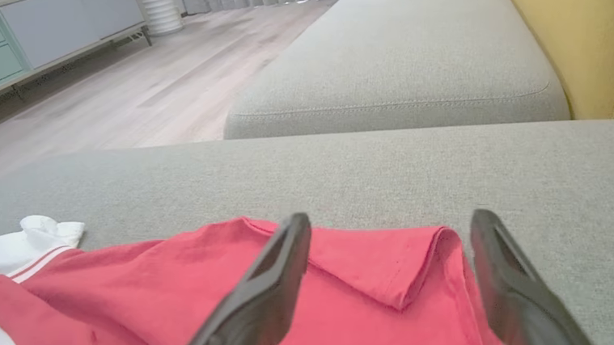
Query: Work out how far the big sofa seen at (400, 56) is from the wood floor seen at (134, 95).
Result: approx. 1761 mm
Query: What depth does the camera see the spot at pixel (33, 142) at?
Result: approx. 1859 mm
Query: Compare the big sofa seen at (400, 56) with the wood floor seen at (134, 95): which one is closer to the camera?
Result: the big sofa
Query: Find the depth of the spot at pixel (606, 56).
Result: approx. 443 mm
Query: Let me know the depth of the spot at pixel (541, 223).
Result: approx. 236 mm
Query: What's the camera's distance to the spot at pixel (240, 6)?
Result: approx. 3932 mm
